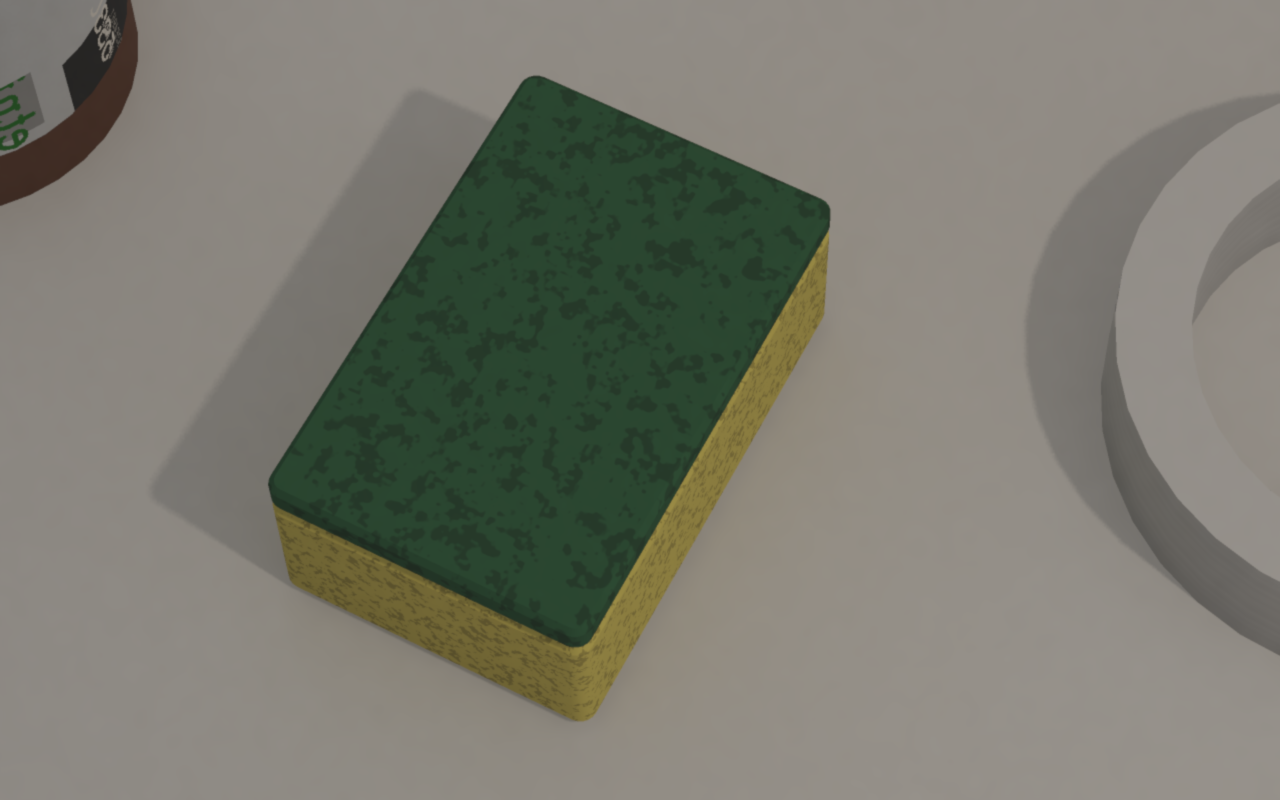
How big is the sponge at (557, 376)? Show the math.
Actual size ≈ 9.3 cm
Edges: (407, 639), (692, 142)
Apparent size = √((692 - 407)² + (639 - 142)²) = 573 px
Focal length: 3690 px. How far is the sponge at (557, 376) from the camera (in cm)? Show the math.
Distance from the camera = focal length × actual size / apparent size = 3690 × 9.3 / 573 = 59.9 cm
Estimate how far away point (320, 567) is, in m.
0.591
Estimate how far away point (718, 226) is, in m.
0.595
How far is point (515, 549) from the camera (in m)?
0.569
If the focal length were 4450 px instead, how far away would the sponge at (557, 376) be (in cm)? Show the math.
Distance from the camera = focal length × actual size / apparent size = 4450 × 9.3 / 573 = 72.2 cm
